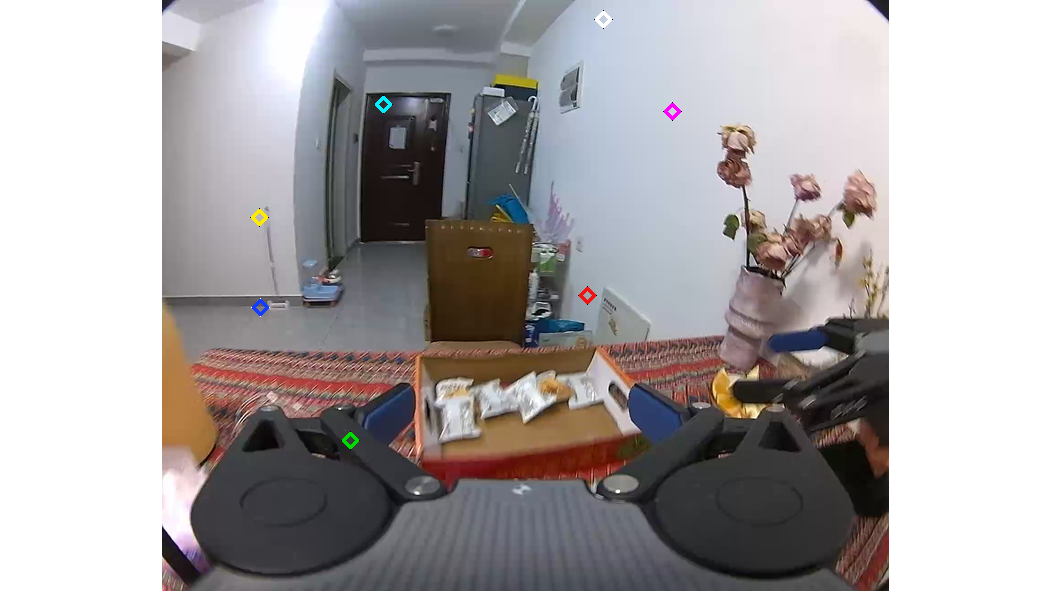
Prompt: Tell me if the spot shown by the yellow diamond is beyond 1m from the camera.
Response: Yes.

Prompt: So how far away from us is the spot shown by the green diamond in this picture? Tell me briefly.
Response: Somewhere near 0.07m.

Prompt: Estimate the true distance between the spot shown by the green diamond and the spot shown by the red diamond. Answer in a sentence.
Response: I'd say 1.86m.

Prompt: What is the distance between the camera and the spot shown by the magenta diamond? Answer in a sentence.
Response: I'd say 1.08m.

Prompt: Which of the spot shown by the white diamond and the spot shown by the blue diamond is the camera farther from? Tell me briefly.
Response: Farther: the spot shown by the blue diamond

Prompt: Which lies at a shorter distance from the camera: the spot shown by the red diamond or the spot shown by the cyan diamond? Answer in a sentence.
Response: The spot shown by the red diamond is closer to the camera.

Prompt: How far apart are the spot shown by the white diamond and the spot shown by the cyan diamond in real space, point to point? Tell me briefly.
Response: Around 3.37m.

